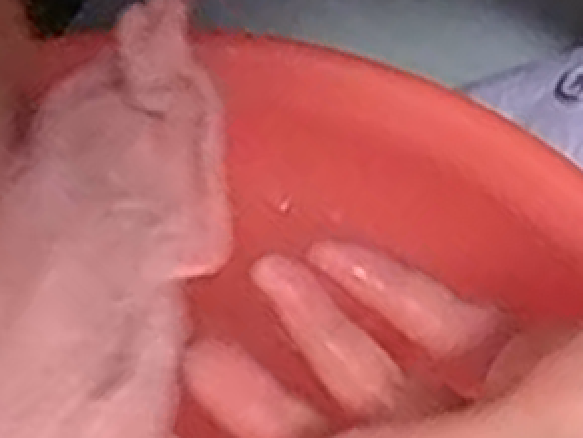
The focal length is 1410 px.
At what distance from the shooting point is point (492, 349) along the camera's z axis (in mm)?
335

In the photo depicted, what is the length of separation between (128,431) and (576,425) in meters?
0.102

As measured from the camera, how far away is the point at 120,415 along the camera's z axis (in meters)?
0.312

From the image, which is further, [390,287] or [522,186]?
[522,186]

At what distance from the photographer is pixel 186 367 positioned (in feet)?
1.080

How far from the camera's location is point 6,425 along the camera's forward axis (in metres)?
0.296

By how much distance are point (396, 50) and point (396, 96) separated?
16.9 centimetres

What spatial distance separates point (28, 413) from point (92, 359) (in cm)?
1.9

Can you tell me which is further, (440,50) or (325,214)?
(440,50)

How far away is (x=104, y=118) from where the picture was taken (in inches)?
13.35

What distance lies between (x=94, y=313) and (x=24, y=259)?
0.063ft

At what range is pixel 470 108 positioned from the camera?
1.441 ft

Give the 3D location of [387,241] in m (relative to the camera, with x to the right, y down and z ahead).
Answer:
(0.032, 0.008, 0.474)

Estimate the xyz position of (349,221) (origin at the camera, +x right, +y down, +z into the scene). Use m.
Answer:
(0.020, 0.001, 0.477)

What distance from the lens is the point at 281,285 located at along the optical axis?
335 millimetres

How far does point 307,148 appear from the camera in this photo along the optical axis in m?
0.465

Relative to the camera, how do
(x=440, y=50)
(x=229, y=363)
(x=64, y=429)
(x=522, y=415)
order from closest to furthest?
(x=522, y=415) → (x=64, y=429) → (x=229, y=363) → (x=440, y=50)

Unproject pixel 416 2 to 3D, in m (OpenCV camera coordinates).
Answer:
(0.055, -0.095, 0.623)

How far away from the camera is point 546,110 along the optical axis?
20.89 inches

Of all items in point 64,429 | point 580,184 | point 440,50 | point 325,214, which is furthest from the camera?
point 440,50

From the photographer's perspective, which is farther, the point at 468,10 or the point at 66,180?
the point at 468,10

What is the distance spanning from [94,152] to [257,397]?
0.224 feet

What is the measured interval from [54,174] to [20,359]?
0.145 ft
